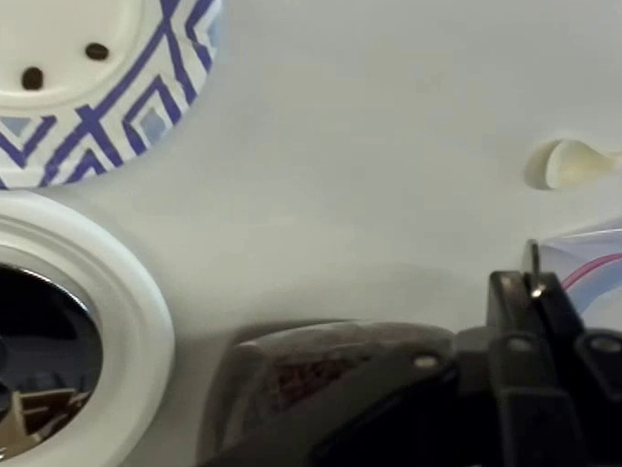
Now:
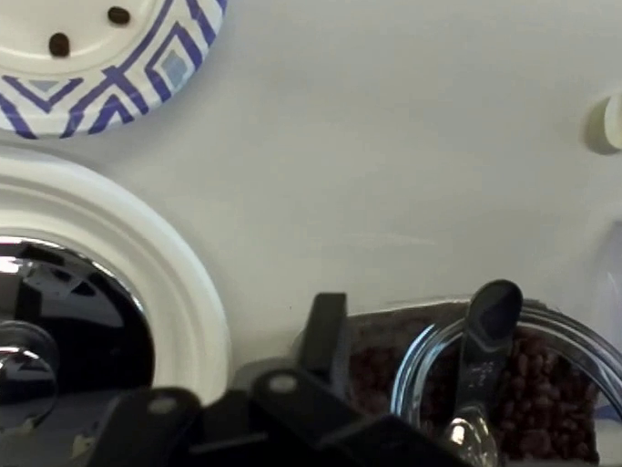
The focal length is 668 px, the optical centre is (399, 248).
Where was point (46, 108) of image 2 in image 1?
[21, 161]
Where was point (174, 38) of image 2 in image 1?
[154, 94]
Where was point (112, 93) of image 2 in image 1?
[87, 146]
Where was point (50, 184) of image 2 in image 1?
[16, 215]
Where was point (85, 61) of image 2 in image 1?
[58, 96]
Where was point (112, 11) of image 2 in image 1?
[90, 47]
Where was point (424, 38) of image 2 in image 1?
[397, 82]
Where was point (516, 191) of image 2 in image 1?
[457, 219]
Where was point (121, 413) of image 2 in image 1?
on the gripper
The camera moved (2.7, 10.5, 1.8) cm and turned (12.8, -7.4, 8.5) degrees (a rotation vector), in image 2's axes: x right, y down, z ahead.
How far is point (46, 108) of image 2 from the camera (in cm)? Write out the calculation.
Same point in image 1: (21, 161)
Lens distortion: small
Without the rotation = (21, 161) rotated by (-12.8, 7.4, -8.5) degrees = (129, 359)
Parallax in y = 359 - 108 = 251 px
Pixels from centre = 359 - 248 = 111 px
Depth = (focal length · move down - pixels from centre · move ahead) / parallax = (668 · 10.5 - 111 · 1.8) / 251 = (7014 - 199.8) / 251 = 6814.2 / 251 = 27.1 cm
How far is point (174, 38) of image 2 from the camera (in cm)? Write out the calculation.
Same point in image 1: (154, 94)
Lens distortion: small
Without the rotation = (154, 94) rotated by (-12.8, 7.4, -8.5) degrees = (244, 278)
Parallax in y = 278 - 38 = 240 px
Pixels from centre = 278 - 248 = 30 px
Depth = (focal length · move down - pixels from centre · move ahead) / parallax = (668 · 10.5 - 30 · 1.8) / 240 = (7014 - 54) / 240 = 6960 / 240 = 29.0 cm
